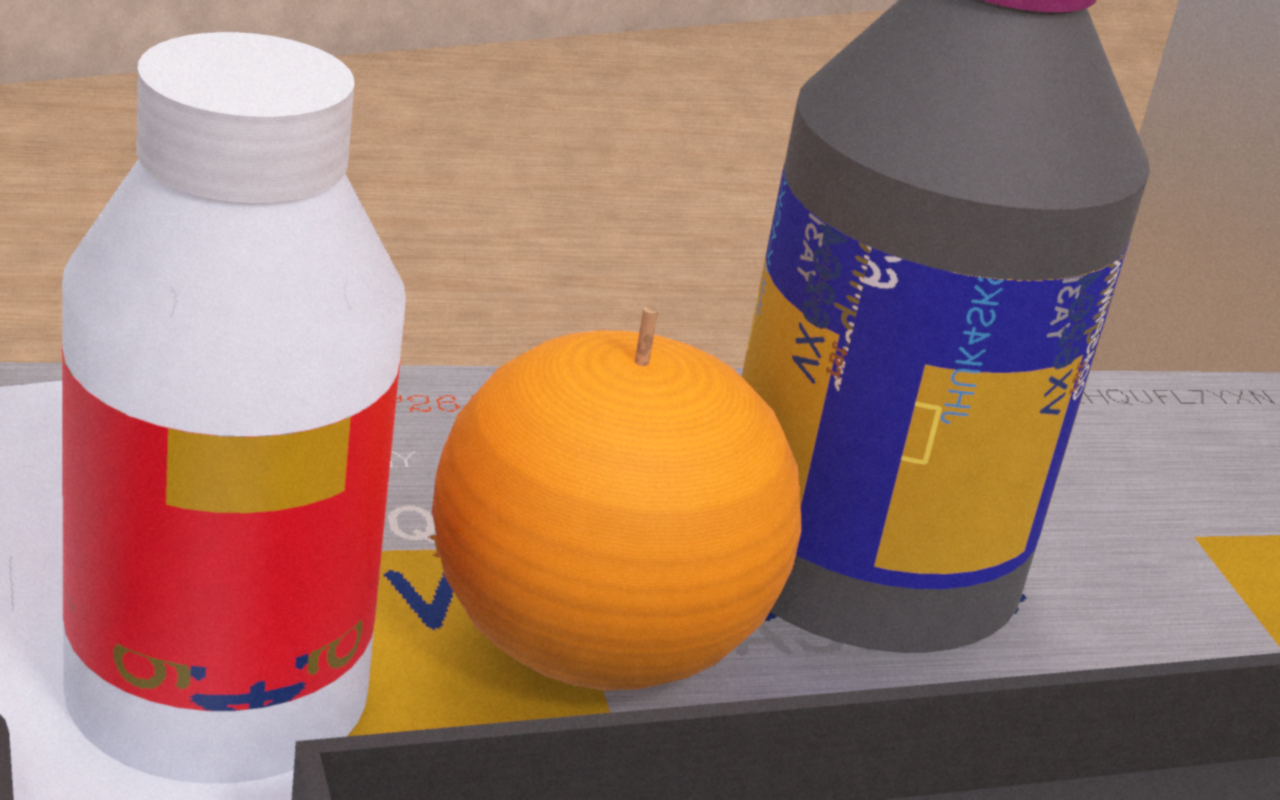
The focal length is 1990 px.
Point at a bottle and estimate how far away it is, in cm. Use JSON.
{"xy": [227, 420], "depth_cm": 28.1}
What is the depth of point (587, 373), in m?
0.329
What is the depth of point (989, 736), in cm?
33.1
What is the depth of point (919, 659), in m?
0.372
